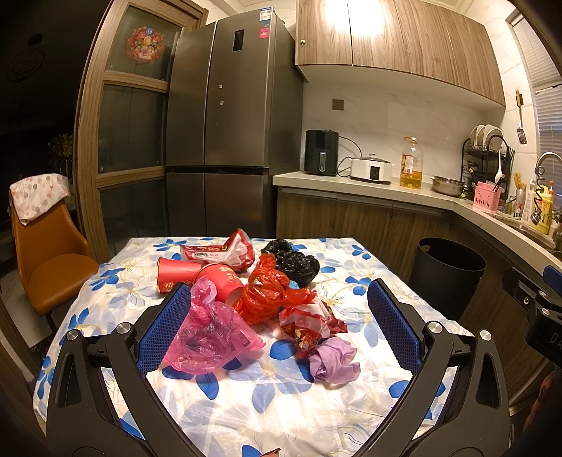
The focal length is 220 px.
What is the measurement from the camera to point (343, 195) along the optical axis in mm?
1031

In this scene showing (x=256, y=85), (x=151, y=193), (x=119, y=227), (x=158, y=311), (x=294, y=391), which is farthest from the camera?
(x=151, y=193)

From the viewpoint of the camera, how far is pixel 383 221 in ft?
3.252

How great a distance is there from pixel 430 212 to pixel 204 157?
48.37 inches

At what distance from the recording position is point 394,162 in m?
1.349

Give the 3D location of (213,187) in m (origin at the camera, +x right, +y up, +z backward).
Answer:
(-0.353, 0.199, -1.112)

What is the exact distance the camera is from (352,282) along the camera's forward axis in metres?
0.438

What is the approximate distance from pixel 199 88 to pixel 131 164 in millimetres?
612

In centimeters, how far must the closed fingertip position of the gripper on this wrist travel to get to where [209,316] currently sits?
15.9

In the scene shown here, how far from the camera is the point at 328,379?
0.210m

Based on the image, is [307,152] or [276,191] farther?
[307,152]

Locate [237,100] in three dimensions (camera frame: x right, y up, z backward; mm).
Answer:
(-205, 616, -929)

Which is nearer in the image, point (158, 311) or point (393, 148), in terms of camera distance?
point (158, 311)

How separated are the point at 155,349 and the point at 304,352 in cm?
22.7

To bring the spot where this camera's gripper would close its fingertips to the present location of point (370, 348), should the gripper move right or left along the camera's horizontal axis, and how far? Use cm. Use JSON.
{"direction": "right", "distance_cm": 14.2}

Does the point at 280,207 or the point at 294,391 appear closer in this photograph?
the point at 294,391

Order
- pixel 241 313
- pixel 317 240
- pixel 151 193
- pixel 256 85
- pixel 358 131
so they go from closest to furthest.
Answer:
pixel 241 313 → pixel 317 240 → pixel 256 85 → pixel 151 193 → pixel 358 131

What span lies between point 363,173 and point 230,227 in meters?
0.829

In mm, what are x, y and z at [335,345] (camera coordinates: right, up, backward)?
(75, -160, -242)

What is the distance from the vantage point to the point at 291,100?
119.6 cm

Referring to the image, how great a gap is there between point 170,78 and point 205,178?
2.507 feet

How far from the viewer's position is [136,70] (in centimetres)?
83.7

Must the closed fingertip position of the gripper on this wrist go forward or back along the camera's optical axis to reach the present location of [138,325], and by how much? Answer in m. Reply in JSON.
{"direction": "back", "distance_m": 0.063}

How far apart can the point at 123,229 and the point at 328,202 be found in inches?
47.33

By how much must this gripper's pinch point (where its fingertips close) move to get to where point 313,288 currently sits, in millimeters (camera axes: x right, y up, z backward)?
(71, -95, -287)

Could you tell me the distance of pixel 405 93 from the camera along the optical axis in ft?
3.828

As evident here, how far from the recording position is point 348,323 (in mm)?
320
